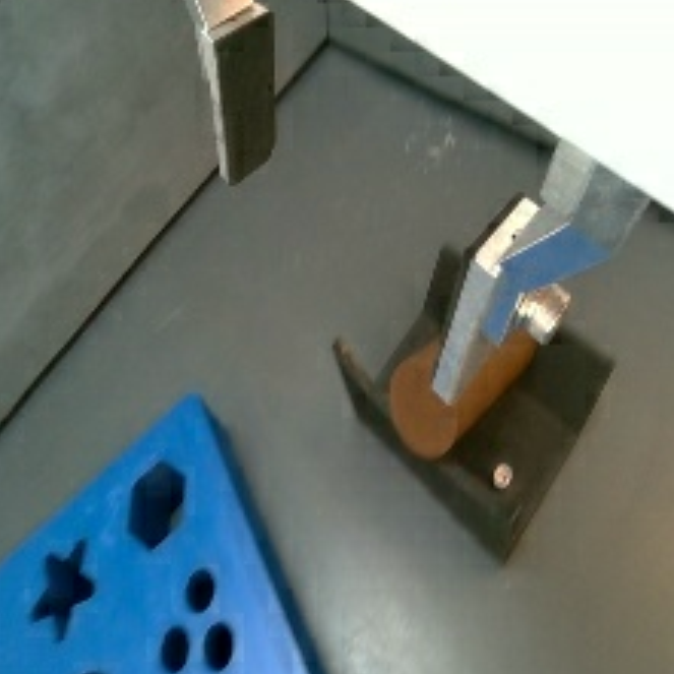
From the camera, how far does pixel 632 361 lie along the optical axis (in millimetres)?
315

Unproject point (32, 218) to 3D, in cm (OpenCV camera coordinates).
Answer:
(-27.6, -8.1, 41.4)

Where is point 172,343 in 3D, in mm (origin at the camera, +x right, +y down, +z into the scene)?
(-144, 4, 409)

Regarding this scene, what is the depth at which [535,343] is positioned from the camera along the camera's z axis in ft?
0.995

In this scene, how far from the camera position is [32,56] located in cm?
40.9

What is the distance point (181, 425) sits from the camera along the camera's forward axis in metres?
0.313

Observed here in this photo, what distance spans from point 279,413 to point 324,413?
3.6 cm

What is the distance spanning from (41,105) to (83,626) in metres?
0.340

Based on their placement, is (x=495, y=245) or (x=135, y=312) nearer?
(x=495, y=245)

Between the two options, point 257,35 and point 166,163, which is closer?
point 257,35

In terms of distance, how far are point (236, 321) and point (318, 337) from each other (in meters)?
0.076

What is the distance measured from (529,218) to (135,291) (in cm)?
41.3

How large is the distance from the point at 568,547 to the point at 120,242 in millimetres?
411

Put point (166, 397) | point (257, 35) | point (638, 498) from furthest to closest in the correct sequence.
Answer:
point (166, 397)
point (638, 498)
point (257, 35)

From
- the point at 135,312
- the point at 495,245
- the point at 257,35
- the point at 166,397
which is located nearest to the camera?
the point at 495,245

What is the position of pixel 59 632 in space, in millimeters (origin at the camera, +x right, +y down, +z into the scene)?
(-170, 136, 277)

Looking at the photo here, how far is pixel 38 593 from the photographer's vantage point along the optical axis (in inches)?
11.32

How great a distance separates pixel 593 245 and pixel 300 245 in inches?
13.38

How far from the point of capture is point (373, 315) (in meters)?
0.373

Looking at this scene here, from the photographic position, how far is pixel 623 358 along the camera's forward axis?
1.043ft

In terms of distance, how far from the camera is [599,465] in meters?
0.295

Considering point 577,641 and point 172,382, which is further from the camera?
point 172,382

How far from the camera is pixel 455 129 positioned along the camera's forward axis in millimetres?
431
